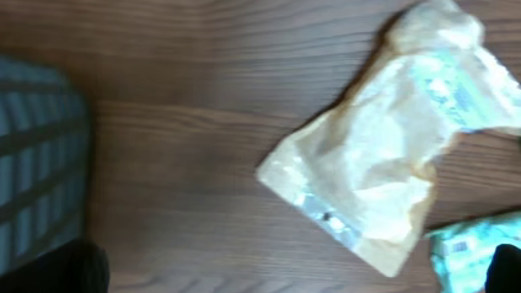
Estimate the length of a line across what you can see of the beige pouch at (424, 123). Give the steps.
Real size ≈ 20.8 cm
Edges: (324, 228), (490, 56)
Size in the image = √((490 − 324)² + (228 − 56)²) = 239 px
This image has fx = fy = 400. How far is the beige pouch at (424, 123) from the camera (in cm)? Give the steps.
Distance = focal length × real size ÷ size in the image = 400 × 20.8 ÷ 239 = 34.8 cm
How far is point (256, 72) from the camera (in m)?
0.360
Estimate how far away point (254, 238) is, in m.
0.379
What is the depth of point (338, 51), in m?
0.364
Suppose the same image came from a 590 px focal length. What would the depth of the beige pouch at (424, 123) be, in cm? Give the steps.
Distance = focal length × real size ÷ size in the image = 590 × 20.8 ÷ 239 = 51.3 cm
